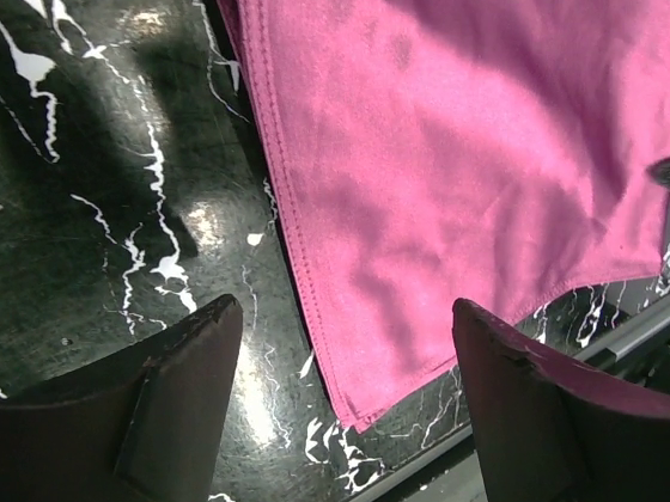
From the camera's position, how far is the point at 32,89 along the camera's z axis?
0.398ft

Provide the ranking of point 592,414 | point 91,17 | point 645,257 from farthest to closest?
point 645,257 > point 91,17 > point 592,414

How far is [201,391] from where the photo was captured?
109mm

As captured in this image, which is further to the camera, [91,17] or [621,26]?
[621,26]

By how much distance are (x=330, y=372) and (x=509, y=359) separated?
0.442 ft

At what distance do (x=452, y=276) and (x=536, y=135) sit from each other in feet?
0.264

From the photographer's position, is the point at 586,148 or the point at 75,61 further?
the point at 586,148

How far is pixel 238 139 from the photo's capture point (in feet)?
0.504

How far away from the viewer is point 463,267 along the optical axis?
238 mm

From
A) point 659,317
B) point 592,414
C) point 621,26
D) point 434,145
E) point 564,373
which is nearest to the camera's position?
point 592,414

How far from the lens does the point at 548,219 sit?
0.256 metres

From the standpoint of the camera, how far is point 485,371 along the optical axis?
114mm

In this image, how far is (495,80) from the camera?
0.193 metres

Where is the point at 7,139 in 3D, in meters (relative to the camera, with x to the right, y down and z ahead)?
(-0.085, -0.029, 0.124)

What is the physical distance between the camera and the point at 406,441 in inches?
11.56

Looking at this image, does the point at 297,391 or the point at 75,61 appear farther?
the point at 297,391

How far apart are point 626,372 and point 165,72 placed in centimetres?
46.8

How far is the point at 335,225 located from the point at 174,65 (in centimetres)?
8.2

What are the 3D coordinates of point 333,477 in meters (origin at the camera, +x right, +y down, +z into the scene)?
(-0.001, 0.131, 0.270)

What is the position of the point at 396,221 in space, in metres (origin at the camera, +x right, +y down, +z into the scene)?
(0.027, -0.013, 0.202)

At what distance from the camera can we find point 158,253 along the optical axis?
6.21 inches

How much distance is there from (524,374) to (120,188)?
4.82 inches
